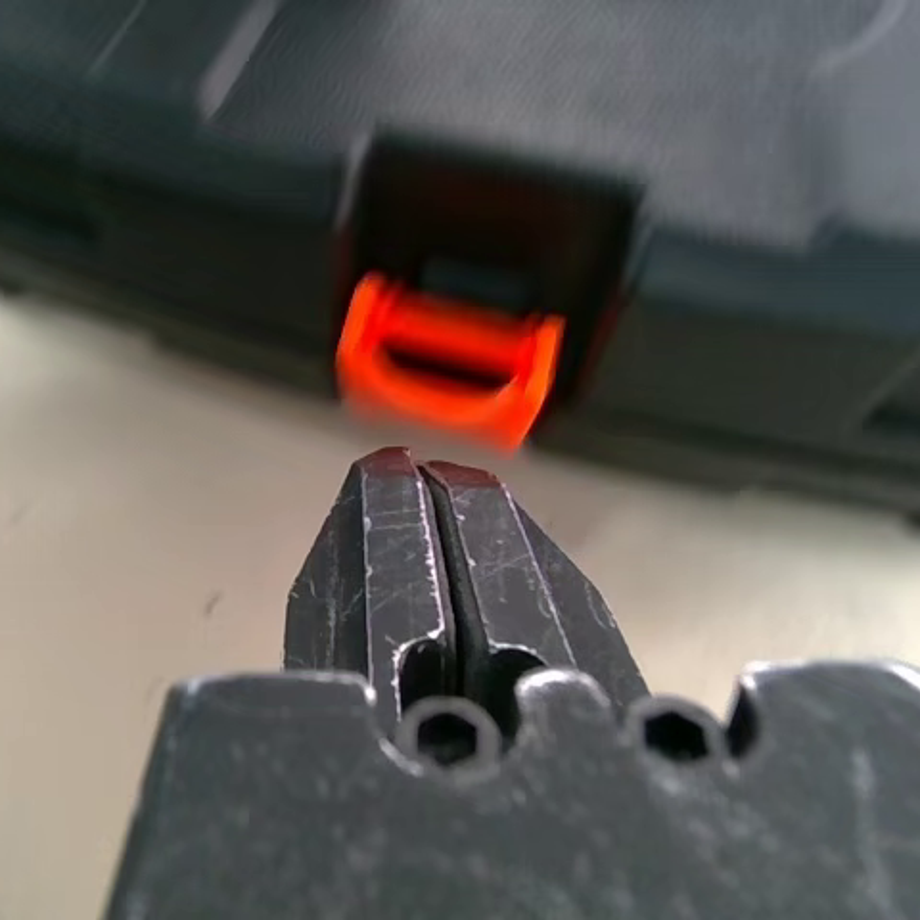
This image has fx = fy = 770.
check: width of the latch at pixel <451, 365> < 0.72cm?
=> No
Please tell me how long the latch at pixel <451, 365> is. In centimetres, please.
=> 3.1cm
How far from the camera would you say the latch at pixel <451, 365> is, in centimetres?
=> 10.9cm
